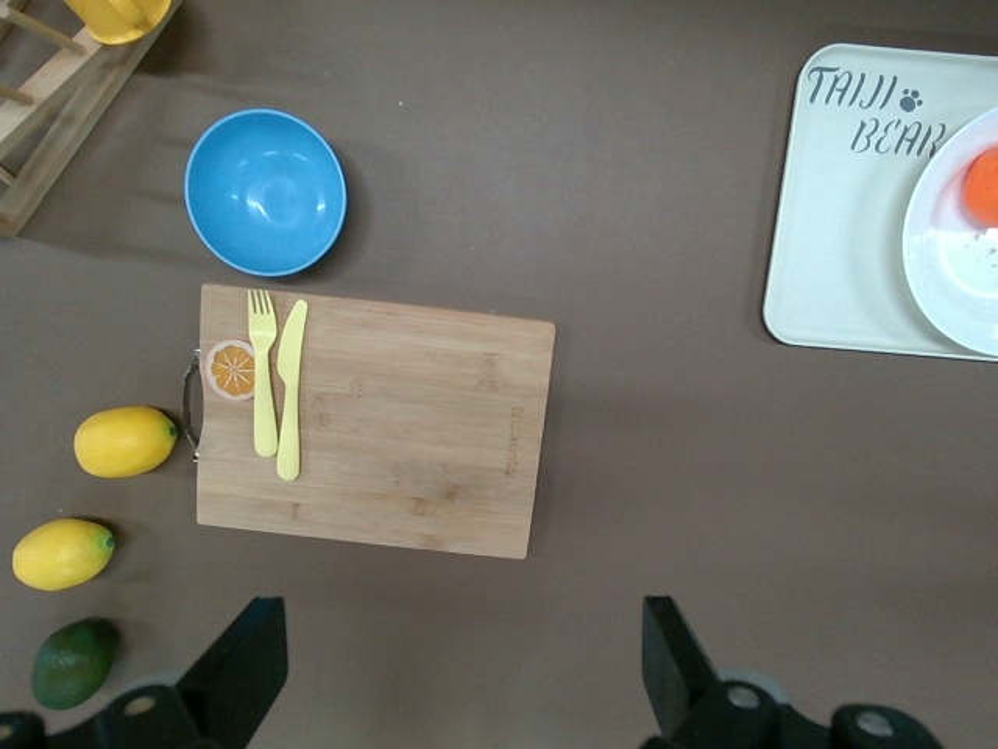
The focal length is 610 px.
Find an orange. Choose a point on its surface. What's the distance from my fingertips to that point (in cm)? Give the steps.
Where the fingertips would meet: at (466, 609), depth ≈ 16.4 cm
Orange: at (230, 358), depth ≈ 56.5 cm
Ahead = object depth − fingertip depth = 56.5 − 16.4 = 40.1 cm
Right of the fingertips ≈ -24.7 cm
Down from the fingertips ≈ -8.4 cm
Distance = √(ahead² + right² + down²) = √(40.1² + (-24.7)² + (-8.4)²) = 47.8 cm
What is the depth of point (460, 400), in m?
0.57
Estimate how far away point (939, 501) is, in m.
0.60
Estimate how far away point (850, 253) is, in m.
0.56
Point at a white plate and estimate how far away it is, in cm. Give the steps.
Position in the image: (951, 253)
Opposite edges: (950, 139), (950, 337)
Size in the image = 337 − 139 = 198 px
Real size ≈ 18.0 cm
Depth = focal length × real size / size in the image = 610 × 18.0 / 198 = 55.5 cm
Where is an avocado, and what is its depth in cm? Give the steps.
Position in the image: (74, 662)
Opposite edges: (43, 646), (105, 677)
Size in the image = √((105 − 43)² + (677 − 646)²) = 69 px
Real size ≈ 6.5 cm
Depth = focal length × real size / size in the image = 610 × 6.5 / 69 = 57.5 cm
